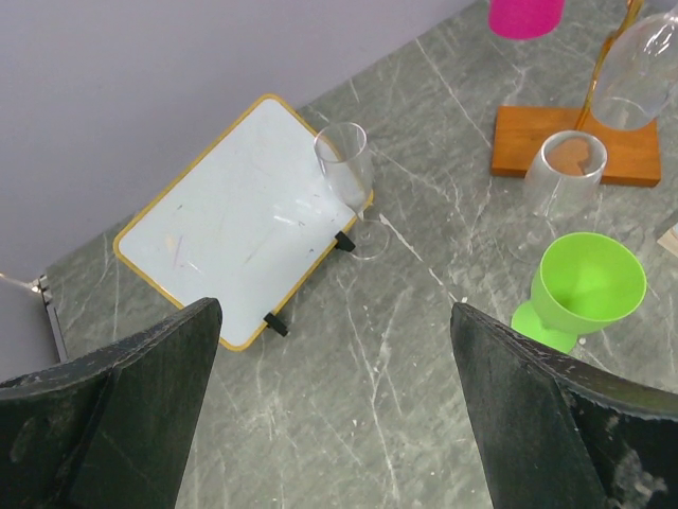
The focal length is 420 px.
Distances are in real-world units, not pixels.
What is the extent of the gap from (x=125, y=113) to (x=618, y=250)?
62.5 centimetres

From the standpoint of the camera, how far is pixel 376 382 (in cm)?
51.1

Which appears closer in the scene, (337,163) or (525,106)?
(337,163)

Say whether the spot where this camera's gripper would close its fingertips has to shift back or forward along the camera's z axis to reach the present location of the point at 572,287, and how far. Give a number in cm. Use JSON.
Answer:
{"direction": "forward", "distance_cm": 28.2}

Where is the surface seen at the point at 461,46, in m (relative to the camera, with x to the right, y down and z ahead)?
(0.221, -0.379, 0.738)

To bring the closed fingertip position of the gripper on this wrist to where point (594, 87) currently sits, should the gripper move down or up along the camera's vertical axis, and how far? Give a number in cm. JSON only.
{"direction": "up", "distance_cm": 18.8}

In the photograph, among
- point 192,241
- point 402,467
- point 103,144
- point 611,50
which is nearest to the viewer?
point 611,50

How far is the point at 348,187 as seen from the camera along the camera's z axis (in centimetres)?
45.5

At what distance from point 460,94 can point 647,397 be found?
0.702 m

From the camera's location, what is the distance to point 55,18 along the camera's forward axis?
1.519ft

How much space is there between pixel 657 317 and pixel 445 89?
45.9 cm

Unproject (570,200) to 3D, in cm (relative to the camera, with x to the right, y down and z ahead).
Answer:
(23.4, -5.7, 41.4)

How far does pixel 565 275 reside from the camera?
0.421 m

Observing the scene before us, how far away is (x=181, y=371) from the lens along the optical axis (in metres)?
0.114

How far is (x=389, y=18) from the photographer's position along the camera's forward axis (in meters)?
0.709

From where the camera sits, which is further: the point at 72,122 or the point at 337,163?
the point at 72,122

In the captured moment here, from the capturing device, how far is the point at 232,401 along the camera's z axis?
0.534 metres

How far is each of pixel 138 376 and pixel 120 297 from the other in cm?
62.3

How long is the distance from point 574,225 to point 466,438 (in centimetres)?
31.3

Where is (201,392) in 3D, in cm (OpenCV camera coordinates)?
(-4.3, 4.3, 13.1)

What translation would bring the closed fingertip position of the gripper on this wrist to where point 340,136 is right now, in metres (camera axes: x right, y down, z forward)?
(0.002, -0.145, 0.282)

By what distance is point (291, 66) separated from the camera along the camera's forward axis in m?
0.673

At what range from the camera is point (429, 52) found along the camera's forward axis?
74.5 cm

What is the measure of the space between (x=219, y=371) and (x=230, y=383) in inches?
0.91

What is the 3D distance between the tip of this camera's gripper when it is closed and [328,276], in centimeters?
43.8

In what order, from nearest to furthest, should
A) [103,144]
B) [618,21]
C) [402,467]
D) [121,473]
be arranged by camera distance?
[121,473] < [402,467] < [103,144] < [618,21]

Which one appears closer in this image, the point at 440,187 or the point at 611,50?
the point at 611,50
